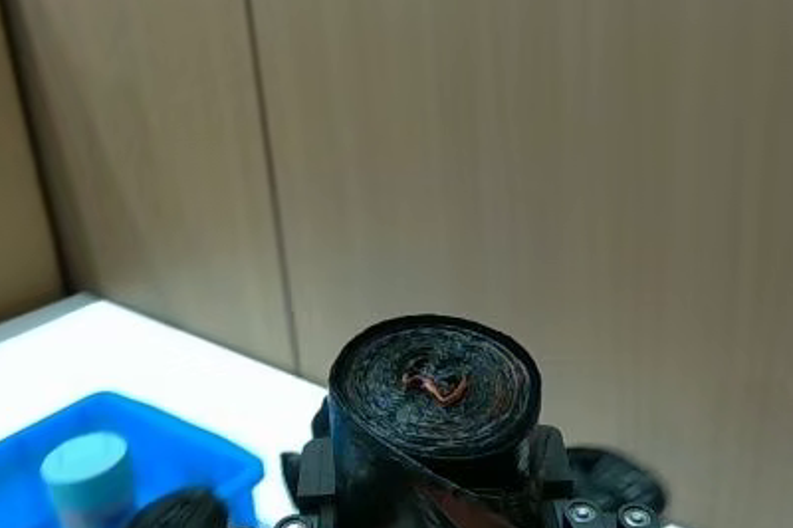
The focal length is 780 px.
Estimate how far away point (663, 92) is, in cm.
42.6
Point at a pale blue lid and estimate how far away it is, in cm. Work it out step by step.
Location: (86, 473)
Opposite edges: (45, 478), (129, 466)
Apparent size = √((129 − 45)² + (478 − 466)²) = 85 px
True size ≈ 4.7 cm
Depth = focal length × true size / apparent size = 780 × 4.7 / 85 = 43.1 cm
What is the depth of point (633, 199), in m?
0.455
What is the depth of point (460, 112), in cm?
51.6
